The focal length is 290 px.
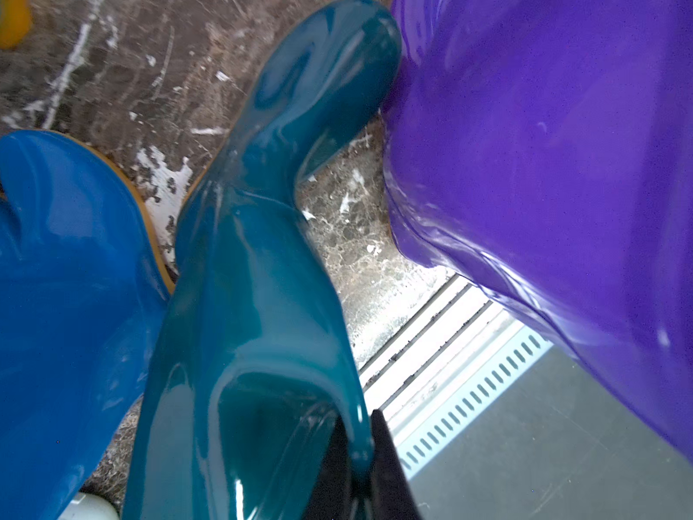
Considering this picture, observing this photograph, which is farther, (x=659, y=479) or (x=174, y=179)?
(x=659, y=479)

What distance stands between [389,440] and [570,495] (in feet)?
1.411

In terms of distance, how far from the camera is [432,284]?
31.4cm

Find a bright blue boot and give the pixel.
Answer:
(43, 293)

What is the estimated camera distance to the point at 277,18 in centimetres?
28.3

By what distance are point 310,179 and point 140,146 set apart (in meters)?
0.171

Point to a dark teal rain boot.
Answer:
(259, 270)

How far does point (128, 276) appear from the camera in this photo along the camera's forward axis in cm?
26.2

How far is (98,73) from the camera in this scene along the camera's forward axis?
0.293 metres

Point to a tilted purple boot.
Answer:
[605, 180]

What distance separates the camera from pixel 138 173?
0.305 meters

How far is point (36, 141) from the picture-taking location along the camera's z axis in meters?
0.261

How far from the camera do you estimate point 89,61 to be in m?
0.292

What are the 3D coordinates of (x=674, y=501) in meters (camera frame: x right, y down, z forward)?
(0.403, 0.277, 0.338)

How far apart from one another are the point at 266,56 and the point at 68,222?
0.224m

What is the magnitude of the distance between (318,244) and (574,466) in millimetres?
390

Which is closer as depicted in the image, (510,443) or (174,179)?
(174,179)

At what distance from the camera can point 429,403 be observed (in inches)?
13.01

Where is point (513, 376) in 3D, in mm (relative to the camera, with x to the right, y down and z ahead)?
(191, 125, 324)

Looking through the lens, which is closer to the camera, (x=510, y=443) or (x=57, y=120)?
(x=57, y=120)
